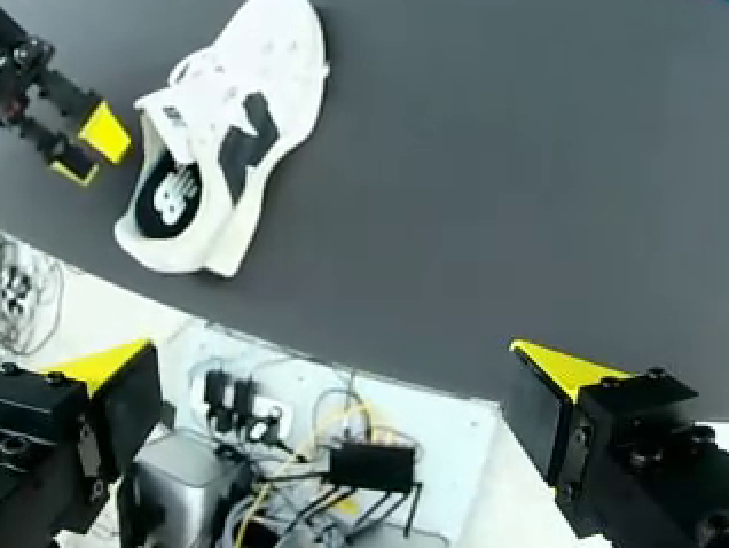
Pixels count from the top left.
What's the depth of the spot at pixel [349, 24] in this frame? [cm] Approximately 42.8cm.
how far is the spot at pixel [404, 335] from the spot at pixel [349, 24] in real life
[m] Approximately 0.300m.
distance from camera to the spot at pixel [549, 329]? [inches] Approximately 15.4in.
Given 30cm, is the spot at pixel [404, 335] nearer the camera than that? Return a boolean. False
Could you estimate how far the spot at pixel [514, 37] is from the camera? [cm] Approximately 38.8cm.
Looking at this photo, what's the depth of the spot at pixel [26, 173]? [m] Approximately 0.551m.
